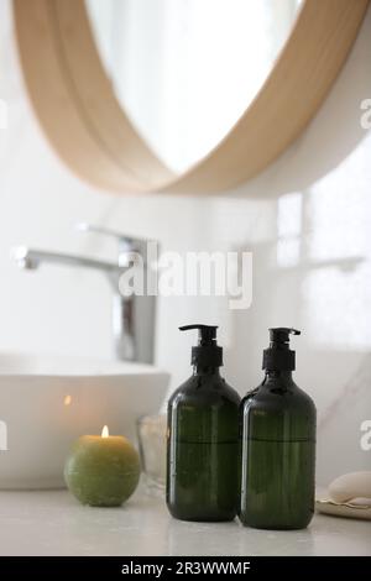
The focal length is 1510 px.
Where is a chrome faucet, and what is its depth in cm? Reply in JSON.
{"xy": [123, 305], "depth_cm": 198.5}
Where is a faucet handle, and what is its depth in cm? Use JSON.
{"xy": [120, 237], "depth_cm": 196.9}
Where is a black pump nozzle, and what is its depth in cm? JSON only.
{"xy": [280, 350], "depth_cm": 148.6}
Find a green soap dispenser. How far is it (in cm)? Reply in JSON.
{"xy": [203, 439], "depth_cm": 151.5}
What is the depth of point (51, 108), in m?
2.12
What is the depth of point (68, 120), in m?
2.10
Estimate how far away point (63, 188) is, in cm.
230.0
